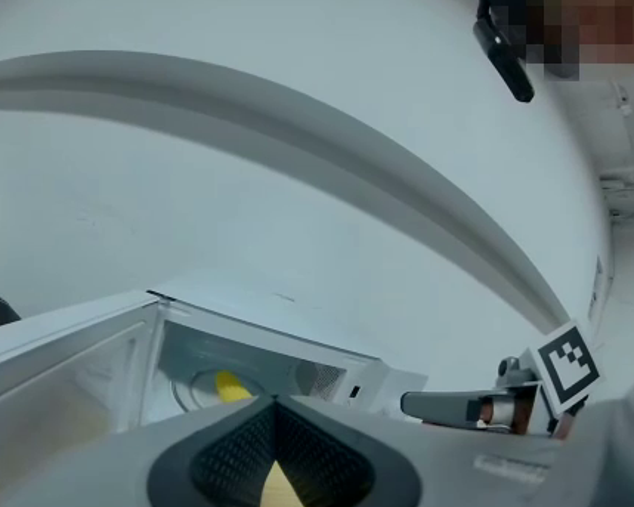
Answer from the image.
Which one's further back, point (376, 265) or point (274, 290)? point (376, 265)
What's the distance to point (65, 218) from the camera position? Roughly is fine. Write numbers in words. forty-four centimetres
Estimate the distance from the camera to point (408, 385). Roughly is fine. Write numbers in words. thirty-two centimetres
